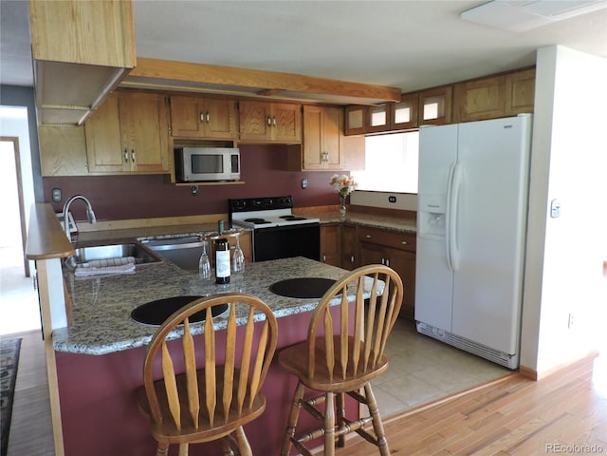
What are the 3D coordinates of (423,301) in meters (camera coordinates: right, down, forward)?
(1.01, 0.62, 3.69)

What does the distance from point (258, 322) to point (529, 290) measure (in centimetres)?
201

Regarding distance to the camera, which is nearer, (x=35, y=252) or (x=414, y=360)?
(x=35, y=252)

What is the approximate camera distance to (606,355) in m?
3.35

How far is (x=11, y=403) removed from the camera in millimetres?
2848

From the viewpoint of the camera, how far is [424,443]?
7.67ft

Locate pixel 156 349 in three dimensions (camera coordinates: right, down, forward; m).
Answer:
(-0.45, 0.37, 1.34)

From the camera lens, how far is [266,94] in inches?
146

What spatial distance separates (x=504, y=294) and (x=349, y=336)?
1455 mm

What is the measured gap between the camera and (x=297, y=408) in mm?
1947

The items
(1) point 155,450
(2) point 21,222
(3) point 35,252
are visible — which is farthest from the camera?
(2) point 21,222

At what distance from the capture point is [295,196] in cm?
508

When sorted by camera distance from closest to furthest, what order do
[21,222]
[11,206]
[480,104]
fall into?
1. [480,104]
2. [21,222]
3. [11,206]

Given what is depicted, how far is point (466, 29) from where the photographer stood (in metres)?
2.40

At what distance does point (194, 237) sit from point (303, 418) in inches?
85.4

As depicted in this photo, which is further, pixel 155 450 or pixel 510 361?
pixel 510 361

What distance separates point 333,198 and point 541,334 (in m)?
2.90

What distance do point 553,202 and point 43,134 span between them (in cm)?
384

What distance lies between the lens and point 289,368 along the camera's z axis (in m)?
1.84

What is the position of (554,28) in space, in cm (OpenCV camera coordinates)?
(137, -109, 241)

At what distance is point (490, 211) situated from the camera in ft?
10.1

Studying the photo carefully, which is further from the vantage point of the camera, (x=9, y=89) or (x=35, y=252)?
(x=9, y=89)

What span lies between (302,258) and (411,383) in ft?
3.75
